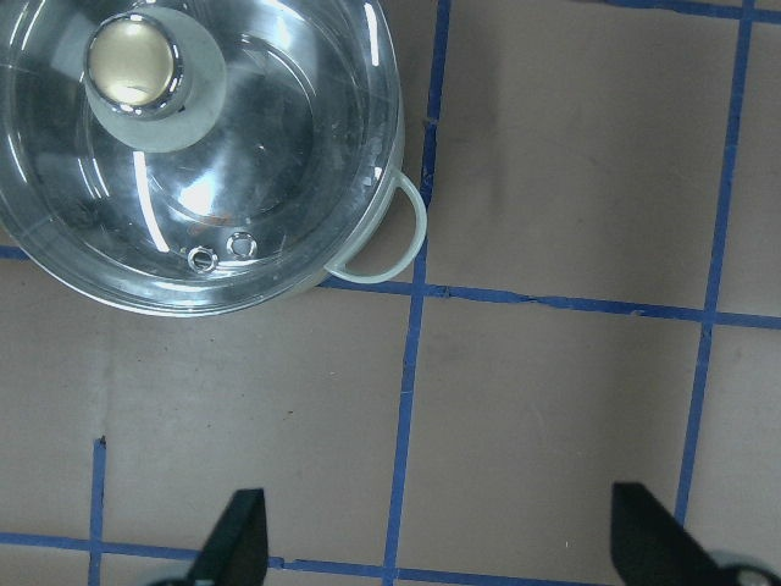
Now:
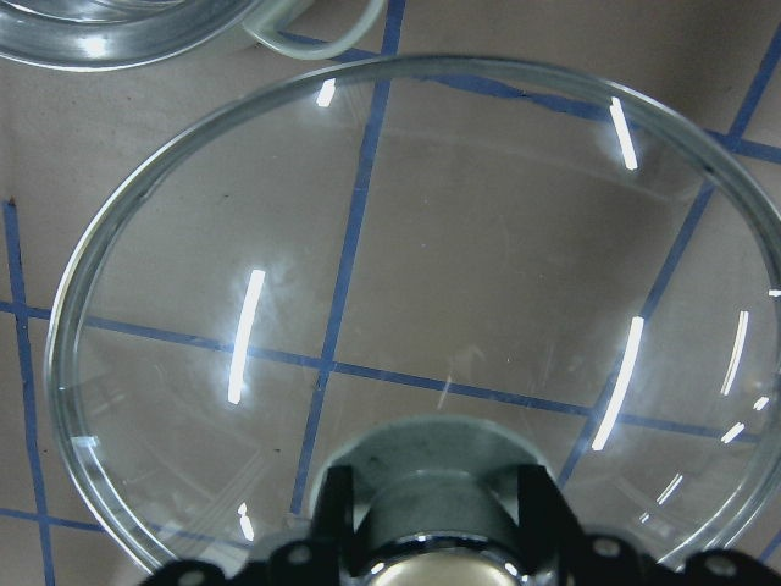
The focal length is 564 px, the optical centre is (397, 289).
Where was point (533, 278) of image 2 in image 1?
[572, 456]
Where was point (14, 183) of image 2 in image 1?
[106, 422]
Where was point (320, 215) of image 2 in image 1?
[373, 419]
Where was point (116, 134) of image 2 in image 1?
[199, 371]
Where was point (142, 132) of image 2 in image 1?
[221, 366]
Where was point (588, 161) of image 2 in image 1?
[595, 345]
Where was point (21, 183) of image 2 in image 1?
[113, 422]
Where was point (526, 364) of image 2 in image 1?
[584, 545]
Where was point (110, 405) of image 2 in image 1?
out of view
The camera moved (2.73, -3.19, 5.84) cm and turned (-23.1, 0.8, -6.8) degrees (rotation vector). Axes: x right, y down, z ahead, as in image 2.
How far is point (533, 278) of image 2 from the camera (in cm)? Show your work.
In image 1: (572, 456)
Lens distortion: small
Without the rotation = (572, 456) rotated by (23.1, -0.8, 6.8) degrees = (550, 242)
Shift in y = 242 - 278 = -36 px
Pixels from centre = 242 - 289 = -47 px
Depth = (focal length * move down - pixels from centre * move ahead) / shift = (564 * (-3.19) - (-47) * 5.84) / (-36) = (-1799.16 - (-274.48)) / (-36) = -1524.68 / (-36) = 42.4 cm
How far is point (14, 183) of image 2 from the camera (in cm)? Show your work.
In image 1: (106, 422)
Lens distortion: small
Without the rotation = (106, 422) rotated by (23.1, -0.8, 6.8) degrees = (96, 156)
Shift in x = 96 - 14 = 82 px
Pixels from centre = 96 - 397 = -301 px
Depth = (focal length * move right - pixels from centre * move ahead) / shift = (564 * 2.73 - (-301) * 5.84) / 82 = (1539.72 - (-1757.84)) / 82 = 3297.56 / 82 = 40.2 cm
